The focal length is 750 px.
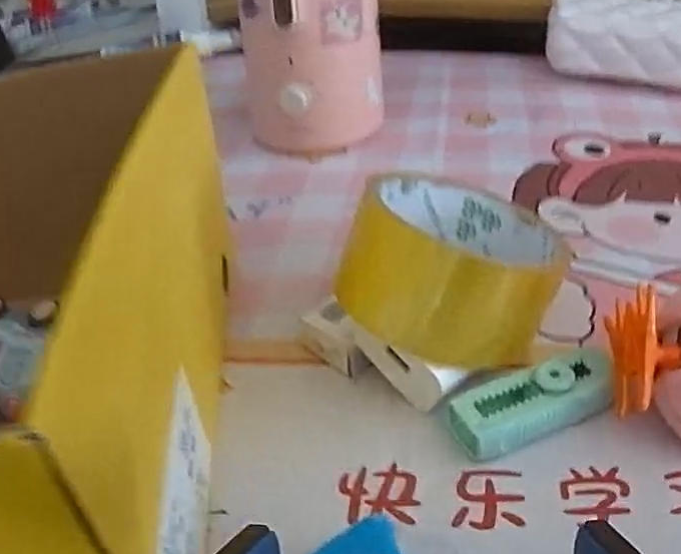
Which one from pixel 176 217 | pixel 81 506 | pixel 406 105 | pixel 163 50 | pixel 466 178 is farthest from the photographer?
pixel 406 105

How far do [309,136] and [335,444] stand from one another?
0.226 metres

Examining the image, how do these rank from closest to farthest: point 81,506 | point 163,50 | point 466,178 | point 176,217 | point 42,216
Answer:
point 81,506 → point 176,217 → point 163,50 → point 42,216 → point 466,178

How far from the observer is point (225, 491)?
0.820 ft

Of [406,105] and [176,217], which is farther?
[406,105]

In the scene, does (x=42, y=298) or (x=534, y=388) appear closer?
(x=534, y=388)

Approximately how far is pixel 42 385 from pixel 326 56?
320 millimetres

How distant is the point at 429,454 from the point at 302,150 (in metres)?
0.240

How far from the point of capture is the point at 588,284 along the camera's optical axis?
0.325m

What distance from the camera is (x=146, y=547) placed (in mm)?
169

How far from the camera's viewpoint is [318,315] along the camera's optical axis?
0.300 m

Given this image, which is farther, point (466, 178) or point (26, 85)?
point (466, 178)

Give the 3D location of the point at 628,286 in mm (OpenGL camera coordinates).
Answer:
(130, -3, -322)

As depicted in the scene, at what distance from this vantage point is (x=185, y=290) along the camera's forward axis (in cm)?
24.9

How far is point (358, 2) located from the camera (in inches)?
15.92

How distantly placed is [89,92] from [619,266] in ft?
0.817

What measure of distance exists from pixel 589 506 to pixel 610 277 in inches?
5.22

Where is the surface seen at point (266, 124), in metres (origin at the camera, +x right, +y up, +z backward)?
(-0.045, 0.092, -0.446)

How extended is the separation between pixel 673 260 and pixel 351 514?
20.4cm

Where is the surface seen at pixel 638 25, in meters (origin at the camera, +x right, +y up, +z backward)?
(0.203, 0.182, -0.476)

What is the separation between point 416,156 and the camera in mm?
433

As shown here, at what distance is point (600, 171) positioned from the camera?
1.338ft

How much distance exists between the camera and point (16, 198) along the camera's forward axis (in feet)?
1.049
